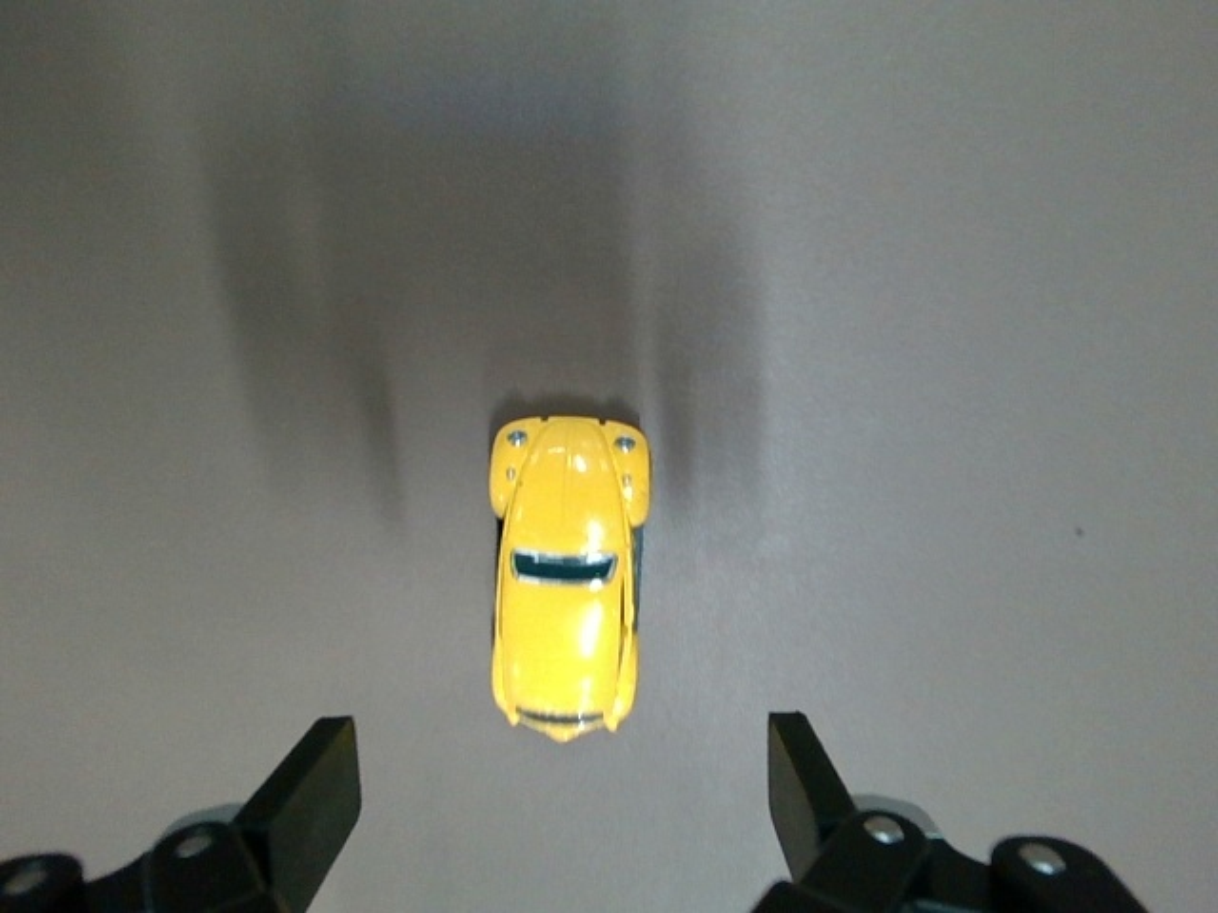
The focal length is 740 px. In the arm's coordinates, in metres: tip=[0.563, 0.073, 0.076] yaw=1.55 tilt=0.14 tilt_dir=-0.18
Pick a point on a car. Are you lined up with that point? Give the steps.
Car: pixel (566, 590)
Going straight down, the gripper lands at: (575, 645)
Offset right in the picture ≈ -0.002 m
Offset up in the picture ≈ 0.016 m
Picture right, in the arm's axes = (cos(yaw), sin(yaw)) = (cos(1.55), sin(1.55)) = (0.021, 1.000)
Picture up, in the arm's axes = (-sin(yaw), cos(yaw)) = (-1.000, 0.021)
Move = offset right × picture right + offset up × picture up = -0.002 × (0.021, 1.000) + 0.016 × (-1.000, 0.021) = (-0.016, -0.002) m
Target = tip + move = (0.563, 0.073) + (-0.016, -0.002) = (0.547, 0.071) m
Length of the move = √((-0.016)² + (-0.002)²) = 0.016 m
Lined up (within 0.02 m)? 0.016 < 0.02, so yes
